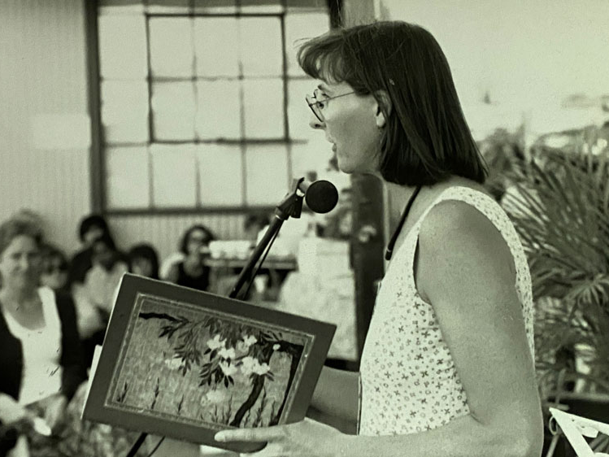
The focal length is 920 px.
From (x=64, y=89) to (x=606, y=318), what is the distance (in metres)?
4.03

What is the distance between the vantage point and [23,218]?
15.1ft

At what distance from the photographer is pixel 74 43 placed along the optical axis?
18.6 feet

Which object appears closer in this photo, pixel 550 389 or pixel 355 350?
pixel 550 389

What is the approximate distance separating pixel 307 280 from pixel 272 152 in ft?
6.04

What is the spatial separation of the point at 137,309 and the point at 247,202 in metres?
4.44

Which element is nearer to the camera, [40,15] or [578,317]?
[578,317]

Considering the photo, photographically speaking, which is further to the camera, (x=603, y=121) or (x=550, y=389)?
(x=603, y=121)

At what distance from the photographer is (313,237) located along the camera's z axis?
12.6ft

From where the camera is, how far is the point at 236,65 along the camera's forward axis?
5.51 meters

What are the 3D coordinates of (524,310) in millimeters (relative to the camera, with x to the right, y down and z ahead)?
(291, 108, 1225)

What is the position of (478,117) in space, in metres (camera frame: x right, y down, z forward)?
(0.66, -0.42, 3.50)

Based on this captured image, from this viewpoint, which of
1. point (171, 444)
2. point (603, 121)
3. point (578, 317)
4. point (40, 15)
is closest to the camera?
point (171, 444)

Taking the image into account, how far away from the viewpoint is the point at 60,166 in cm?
565

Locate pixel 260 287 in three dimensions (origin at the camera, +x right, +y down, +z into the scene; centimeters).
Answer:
(-19, 26, 407)

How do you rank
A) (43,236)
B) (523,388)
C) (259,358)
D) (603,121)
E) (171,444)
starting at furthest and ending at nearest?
(43,236)
(603,121)
(171,444)
(259,358)
(523,388)

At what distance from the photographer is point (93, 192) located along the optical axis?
224 inches

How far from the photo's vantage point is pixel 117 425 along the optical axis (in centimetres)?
126

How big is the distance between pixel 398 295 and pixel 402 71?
31 cm

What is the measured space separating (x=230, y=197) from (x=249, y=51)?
0.89m

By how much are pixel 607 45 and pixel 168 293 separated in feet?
8.18

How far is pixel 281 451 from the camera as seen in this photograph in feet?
4.06

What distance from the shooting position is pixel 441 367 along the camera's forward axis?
1.21 meters
